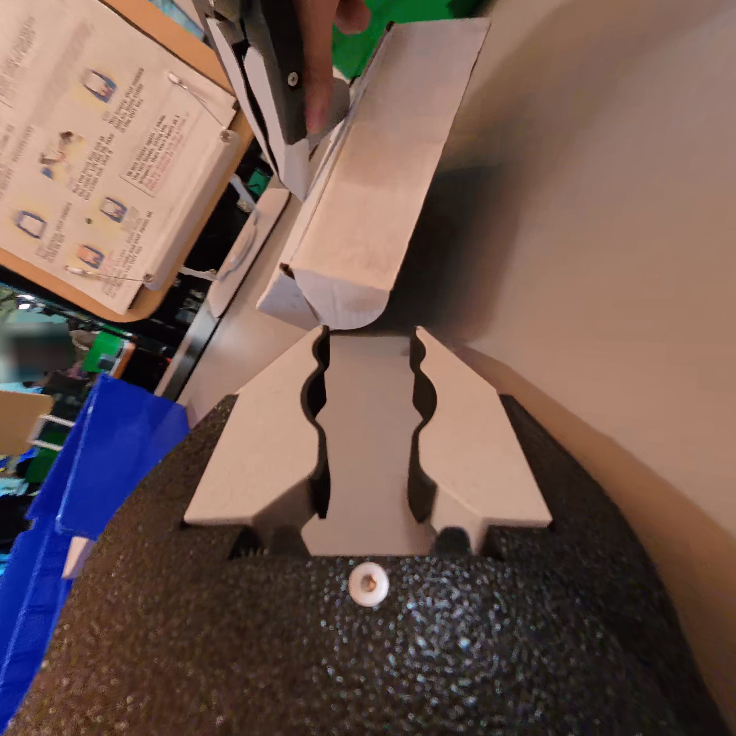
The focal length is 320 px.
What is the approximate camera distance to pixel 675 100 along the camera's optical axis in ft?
0.420

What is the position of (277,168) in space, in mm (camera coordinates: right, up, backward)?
(-64, 141, -227)

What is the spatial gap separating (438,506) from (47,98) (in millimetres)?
571

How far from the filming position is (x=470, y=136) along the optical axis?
0.710 ft

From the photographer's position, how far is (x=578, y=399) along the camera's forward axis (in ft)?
0.379

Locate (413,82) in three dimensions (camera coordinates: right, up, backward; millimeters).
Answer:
(22, 139, -154)

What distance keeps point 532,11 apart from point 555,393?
27.7cm

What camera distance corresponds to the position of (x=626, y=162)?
0.134 meters

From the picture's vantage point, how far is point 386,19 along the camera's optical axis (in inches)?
12.37

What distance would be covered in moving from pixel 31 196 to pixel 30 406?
5.436 feet

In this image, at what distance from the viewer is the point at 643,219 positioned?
0.398ft

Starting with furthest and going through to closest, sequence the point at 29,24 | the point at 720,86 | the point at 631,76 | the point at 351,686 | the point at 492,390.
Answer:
1. the point at 29,24
2. the point at 631,76
3. the point at 720,86
4. the point at 492,390
5. the point at 351,686

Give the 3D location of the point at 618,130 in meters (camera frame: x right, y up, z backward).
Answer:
(0.112, 0.106, -0.141)

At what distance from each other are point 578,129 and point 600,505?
0.181 metres

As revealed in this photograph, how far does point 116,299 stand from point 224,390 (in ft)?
0.599

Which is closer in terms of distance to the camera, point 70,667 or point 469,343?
point 70,667

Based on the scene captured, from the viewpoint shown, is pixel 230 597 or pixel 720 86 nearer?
pixel 230 597

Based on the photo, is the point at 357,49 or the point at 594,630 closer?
the point at 594,630

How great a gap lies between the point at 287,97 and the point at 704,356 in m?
0.203

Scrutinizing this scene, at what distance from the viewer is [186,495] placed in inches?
2.67

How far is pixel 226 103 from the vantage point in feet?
1.231

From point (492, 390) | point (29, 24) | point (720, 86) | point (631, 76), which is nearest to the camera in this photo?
point (492, 390)

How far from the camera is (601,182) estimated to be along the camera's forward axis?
0.138 metres
